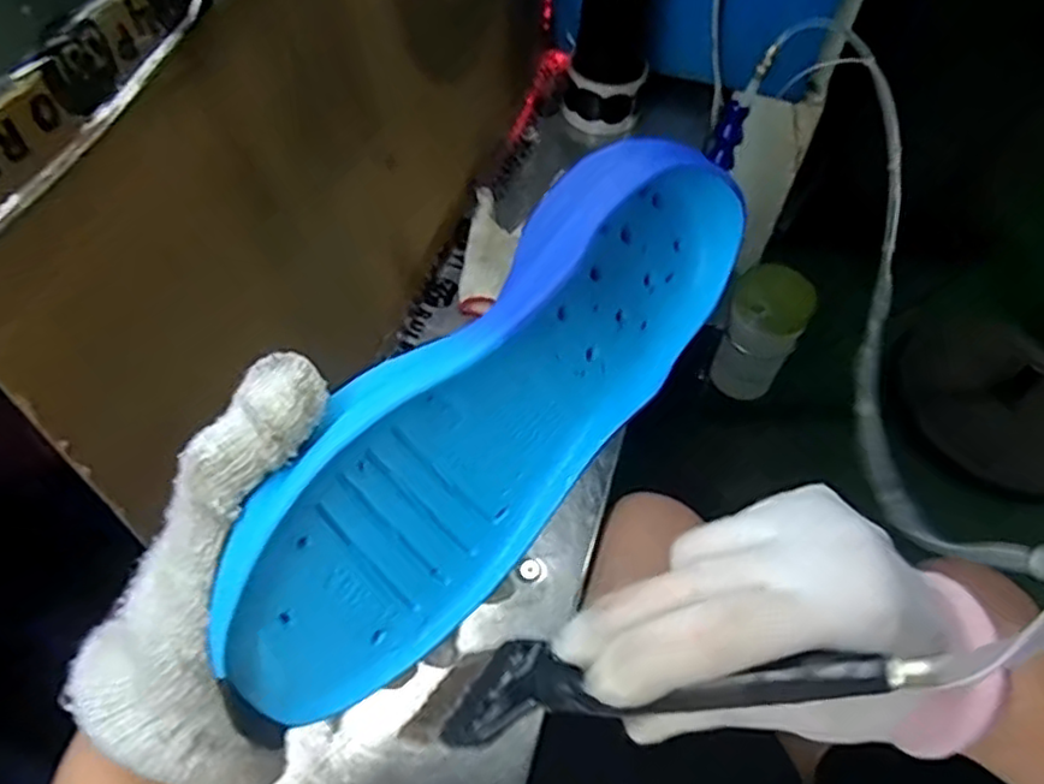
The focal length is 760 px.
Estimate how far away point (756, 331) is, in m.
0.742
